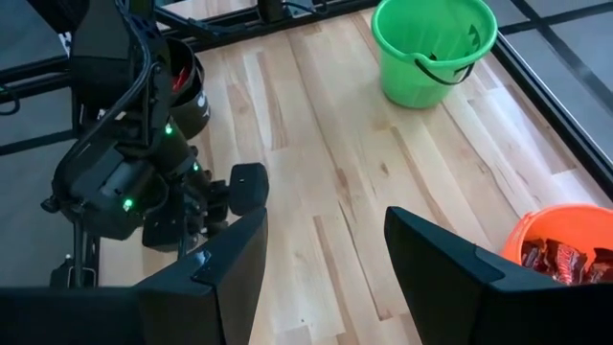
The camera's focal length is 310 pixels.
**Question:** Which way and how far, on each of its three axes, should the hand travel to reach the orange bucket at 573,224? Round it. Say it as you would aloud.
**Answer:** right twenty-eight centimetres, down twelve centimetres, forward twenty centimetres

